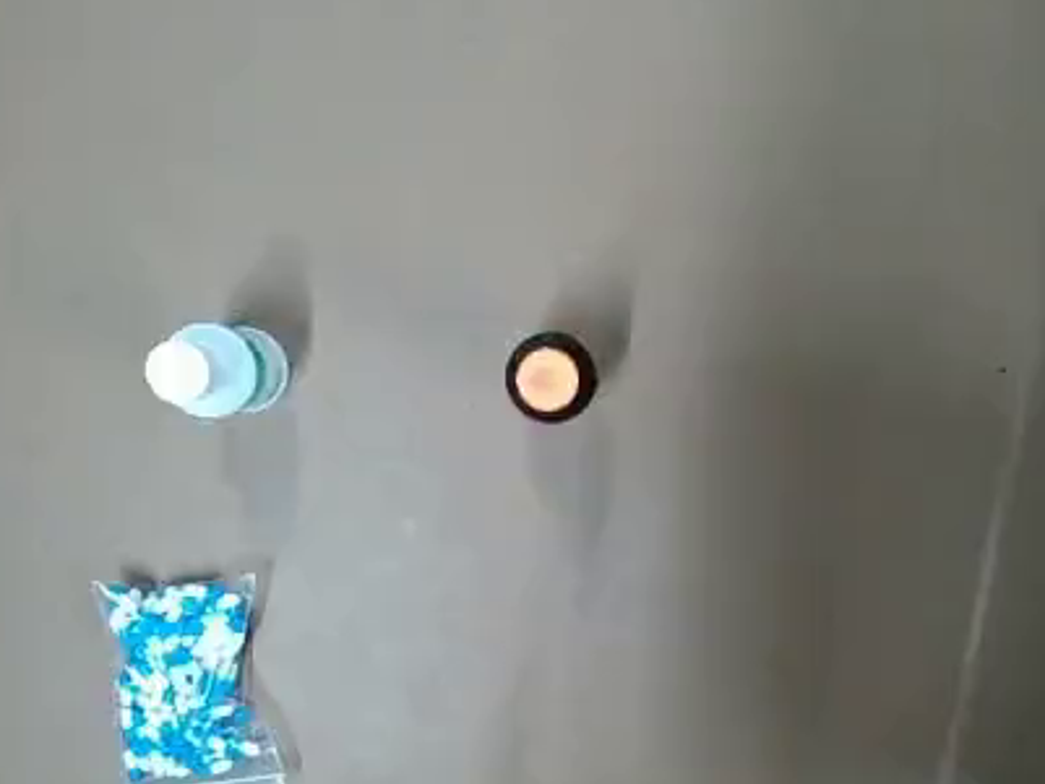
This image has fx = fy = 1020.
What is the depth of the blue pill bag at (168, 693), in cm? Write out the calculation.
Real size: about 7.5 cm
Edge pixels: (114, 702), (246, 682)
Size in pixels = sqrt((246 - 114)^2 + (702 - 682)^2) = 134 px
Distance = focal length * real size / size in pixels = 1020 * 7.5 / 134 = 57.1 cm
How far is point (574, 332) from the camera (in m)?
0.559
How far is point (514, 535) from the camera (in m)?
0.576
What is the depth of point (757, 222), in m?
0.552
